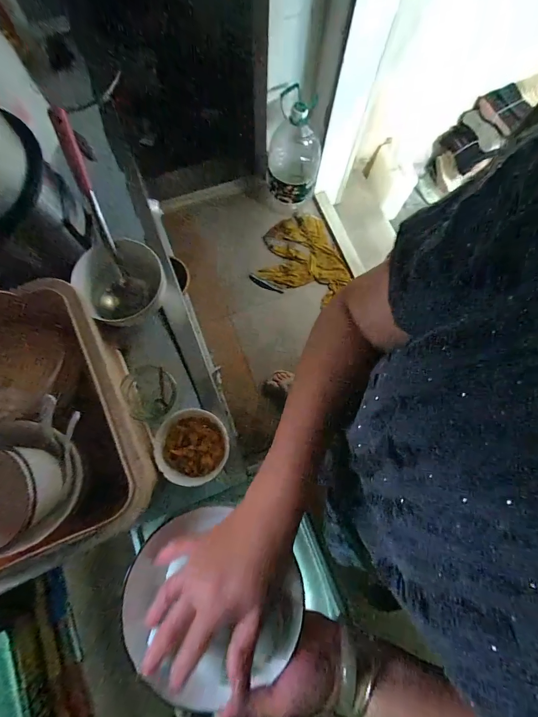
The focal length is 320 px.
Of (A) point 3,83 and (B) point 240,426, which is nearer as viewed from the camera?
(A) point 3,83

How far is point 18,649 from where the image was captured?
1.751 feet

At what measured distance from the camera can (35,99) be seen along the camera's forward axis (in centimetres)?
62.4

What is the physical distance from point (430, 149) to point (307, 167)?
0.952 meters

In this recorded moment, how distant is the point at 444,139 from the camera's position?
176.7cm

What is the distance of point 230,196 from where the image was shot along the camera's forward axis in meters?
1.463

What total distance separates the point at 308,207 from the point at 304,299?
1.429ft

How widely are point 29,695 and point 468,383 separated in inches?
31.36

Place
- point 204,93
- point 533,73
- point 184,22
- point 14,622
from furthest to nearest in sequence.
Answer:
point 533,73
point 204,93
point 184,22
point 14,622

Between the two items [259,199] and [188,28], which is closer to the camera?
[188,28]

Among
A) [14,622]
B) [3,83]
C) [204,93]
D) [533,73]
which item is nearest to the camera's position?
[14,622]

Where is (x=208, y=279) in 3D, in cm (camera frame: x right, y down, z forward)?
(-26.4, -34.4, 141.5)

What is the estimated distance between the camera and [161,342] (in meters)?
0.619

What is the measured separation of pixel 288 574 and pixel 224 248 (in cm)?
135.9

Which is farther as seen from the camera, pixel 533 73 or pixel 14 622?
pixel 533 73

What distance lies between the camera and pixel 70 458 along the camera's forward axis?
0.424m

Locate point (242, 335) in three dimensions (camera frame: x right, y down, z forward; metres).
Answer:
(-0.119, -0.103, 1.471)

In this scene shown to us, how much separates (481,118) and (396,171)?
504mm

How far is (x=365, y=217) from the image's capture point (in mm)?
1745

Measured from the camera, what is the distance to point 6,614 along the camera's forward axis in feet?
1.756

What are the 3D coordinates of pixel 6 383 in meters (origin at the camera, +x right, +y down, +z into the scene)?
(-0.352, 0.034, 0.433)

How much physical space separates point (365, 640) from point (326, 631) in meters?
0.040

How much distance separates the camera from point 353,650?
1.025 ft
